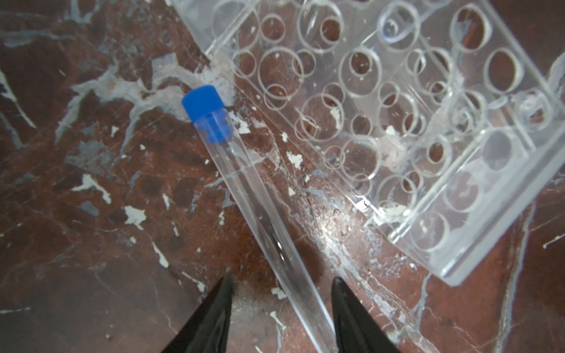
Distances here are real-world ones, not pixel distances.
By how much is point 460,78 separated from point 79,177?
0.194 metres

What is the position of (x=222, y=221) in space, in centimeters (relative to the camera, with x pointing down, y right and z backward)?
(2.2, -3.0, -10.0)

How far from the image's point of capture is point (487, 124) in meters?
0.107

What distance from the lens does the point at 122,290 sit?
3.91 inches

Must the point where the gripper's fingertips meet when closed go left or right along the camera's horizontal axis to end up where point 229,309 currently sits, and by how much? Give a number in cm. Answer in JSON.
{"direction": "left", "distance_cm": 2.3}

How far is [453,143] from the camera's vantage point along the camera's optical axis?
105 millimetres

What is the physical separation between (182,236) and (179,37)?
88mm

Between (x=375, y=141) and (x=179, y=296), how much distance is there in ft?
0.411

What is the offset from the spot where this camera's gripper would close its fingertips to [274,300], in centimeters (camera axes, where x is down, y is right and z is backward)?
(1.2, -0.3, -1.3)

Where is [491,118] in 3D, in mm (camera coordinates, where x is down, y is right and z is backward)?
(-29, 114, -107)

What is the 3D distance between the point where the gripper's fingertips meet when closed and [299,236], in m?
0.025

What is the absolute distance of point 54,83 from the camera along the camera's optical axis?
87mm

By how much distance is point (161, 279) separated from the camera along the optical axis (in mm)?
100

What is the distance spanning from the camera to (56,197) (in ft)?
0.302

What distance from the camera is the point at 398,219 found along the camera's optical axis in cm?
10.8

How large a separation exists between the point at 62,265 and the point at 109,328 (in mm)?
38

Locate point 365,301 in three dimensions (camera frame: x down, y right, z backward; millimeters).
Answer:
(67, 47, -112)

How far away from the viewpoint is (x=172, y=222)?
0.098 m

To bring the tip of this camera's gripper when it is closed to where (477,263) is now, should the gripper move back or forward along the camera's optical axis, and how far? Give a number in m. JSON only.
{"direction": "forward", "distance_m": 0.022}

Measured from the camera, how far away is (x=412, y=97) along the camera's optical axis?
10.1 cm

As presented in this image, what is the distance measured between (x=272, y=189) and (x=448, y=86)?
0.340 ft
